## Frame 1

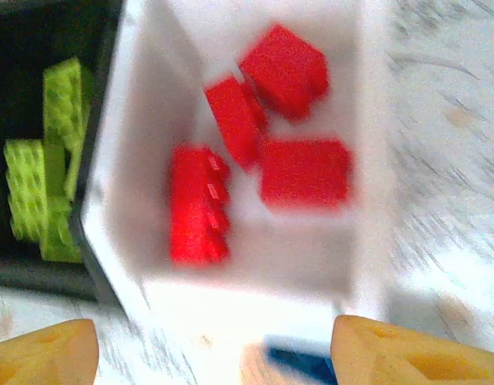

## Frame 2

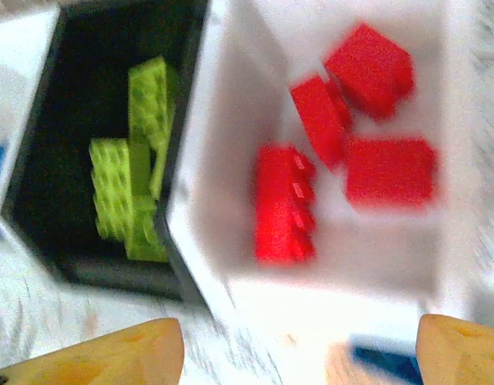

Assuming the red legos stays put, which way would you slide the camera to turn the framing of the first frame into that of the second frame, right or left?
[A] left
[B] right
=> [A] left
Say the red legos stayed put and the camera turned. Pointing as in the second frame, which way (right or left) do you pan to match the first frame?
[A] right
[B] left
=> [A] right
